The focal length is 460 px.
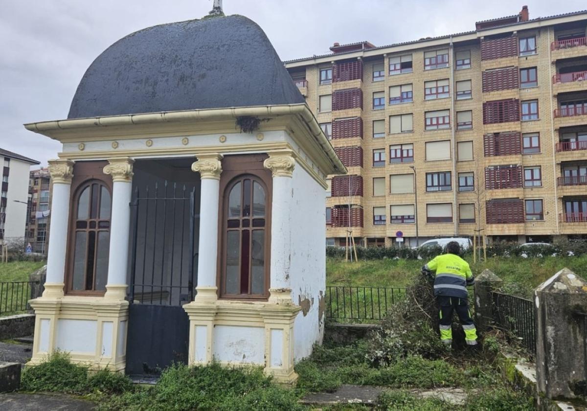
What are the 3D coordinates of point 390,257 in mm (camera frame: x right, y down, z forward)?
(5650, 3003, 26750)

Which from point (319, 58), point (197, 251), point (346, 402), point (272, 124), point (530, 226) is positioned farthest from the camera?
point (319, 58)

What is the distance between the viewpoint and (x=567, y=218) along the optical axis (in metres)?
33.9

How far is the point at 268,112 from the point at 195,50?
2253 mm

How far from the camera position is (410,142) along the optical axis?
1510 inches

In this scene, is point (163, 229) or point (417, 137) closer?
point (163, 229)

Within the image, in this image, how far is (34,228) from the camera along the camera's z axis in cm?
7700

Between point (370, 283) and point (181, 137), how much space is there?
13.0m

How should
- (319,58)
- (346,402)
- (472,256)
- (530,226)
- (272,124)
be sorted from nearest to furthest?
1. (346,402)
2. (272,124)
3. (472,256)
4. (530,226)
5. (319,58)

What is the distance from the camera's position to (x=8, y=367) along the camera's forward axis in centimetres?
639

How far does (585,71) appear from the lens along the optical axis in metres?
35.0

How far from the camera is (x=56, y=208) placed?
7613mm

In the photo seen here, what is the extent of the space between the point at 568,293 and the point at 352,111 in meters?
36.2

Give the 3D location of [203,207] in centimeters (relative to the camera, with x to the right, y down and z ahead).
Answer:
(-137, 3, 699)

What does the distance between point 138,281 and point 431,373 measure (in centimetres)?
571

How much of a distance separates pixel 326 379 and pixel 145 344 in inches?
113

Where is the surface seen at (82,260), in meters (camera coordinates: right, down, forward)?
(-3.52, 0.92, 7.69)

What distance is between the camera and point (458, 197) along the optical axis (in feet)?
120

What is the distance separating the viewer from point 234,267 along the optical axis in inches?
276

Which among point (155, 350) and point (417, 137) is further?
point (417, 137)

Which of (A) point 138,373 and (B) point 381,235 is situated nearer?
(A) point 138,373

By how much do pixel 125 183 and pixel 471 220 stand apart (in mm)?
33051

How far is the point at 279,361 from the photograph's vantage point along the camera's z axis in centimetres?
634
